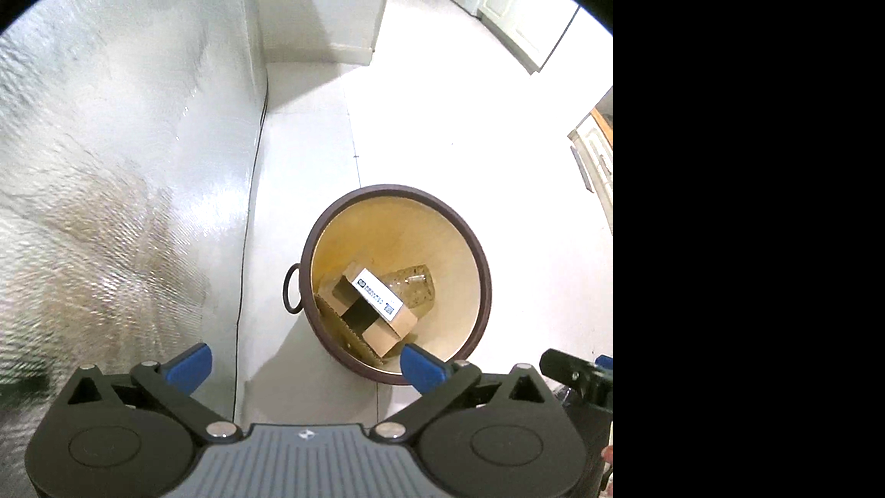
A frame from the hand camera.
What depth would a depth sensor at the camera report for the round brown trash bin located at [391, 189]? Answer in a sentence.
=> The round brown trash bin located at [391, 189] lies at roughly 13.5 inches from the camera.
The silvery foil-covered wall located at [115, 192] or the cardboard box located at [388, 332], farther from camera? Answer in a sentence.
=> Comparing how far the silvery foil-covered wall located at [115, 192] and the cardboard box located at [388, 332] are from the camera, the farther is the cardboard box.
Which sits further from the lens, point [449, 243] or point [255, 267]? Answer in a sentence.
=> Comparing point [449, 243] and point [255, 267], the more distant object is point [255, 267].
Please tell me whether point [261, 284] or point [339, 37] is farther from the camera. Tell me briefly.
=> For point [261, 284] versus point [339, 37], the deeper object is point [339, 37].
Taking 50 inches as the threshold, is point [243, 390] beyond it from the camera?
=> No.
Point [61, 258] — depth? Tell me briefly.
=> Point [61, 258] appears at a camera distance of 3.8 inches.
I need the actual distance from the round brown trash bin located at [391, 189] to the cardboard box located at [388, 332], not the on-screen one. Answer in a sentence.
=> The distance of the round brown trash bin located at [391, 189] from the cardboard box located at [388, 332] is about 7.6 inches.
